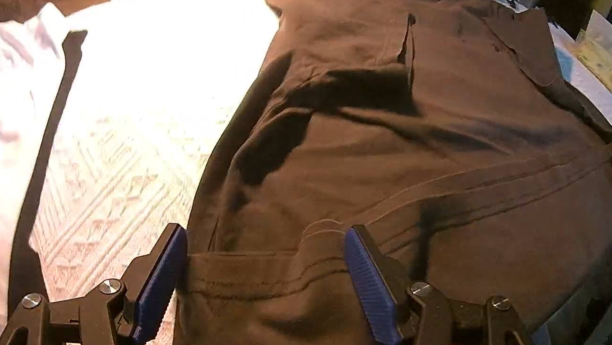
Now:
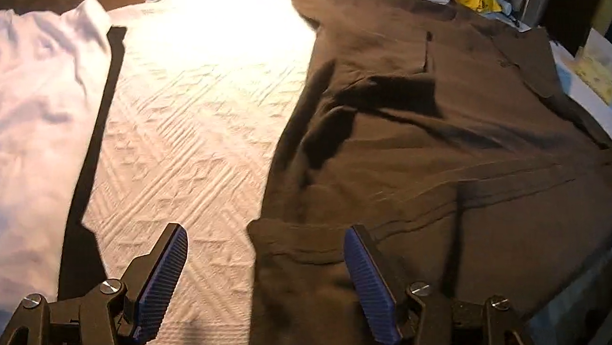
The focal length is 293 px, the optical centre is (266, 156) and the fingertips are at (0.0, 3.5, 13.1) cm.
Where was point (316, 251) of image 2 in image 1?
[245, 285]
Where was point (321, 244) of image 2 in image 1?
[252, 277]
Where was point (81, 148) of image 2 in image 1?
[28, 166]
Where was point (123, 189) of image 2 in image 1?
[64, 209]
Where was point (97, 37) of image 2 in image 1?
[52, 46]
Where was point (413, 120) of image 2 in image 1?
[382, 120]
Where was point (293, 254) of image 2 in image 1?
[212, 289]
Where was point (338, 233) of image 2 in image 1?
[271, 266]
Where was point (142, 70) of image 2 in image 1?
[94, 77]
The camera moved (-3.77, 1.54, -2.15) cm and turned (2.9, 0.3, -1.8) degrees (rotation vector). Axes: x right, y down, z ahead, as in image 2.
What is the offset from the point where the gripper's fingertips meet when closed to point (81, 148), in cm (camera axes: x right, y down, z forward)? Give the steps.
Same point in image 1: (28, 166)
Lens distortion: too large to triangulate
Depth by eye ≈ 16.9 cm
Right of the camera ≈ -12.5 cm
Down from the camera ≈ -0.5 cm
From the fingertips = (right, down, depth) - fingertips = (-12.5, -0.5, 16.9) - (0.0, 3.5, 13.1) = (-12.5, -4.0, 3.8) cm
If I closed now, would that point be between the fingertips? no
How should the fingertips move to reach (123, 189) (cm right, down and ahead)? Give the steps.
Same point in image 1: (64, 209)
Lens distortion: too large to triangulate
Depth by eye ≈ 16.5 cm
Right of the camera ≈ -8.8 cm
Down from the camera ≈ 2.1 cm
From the fingertips = (right, down, depth) - fingertips = (-8.8, 2.1, 16.5) - (0.0, 3.5, 13.1) = (-8.8, -1.4, 3.4) cm
If I closed now, would that point be between the fingertips? no
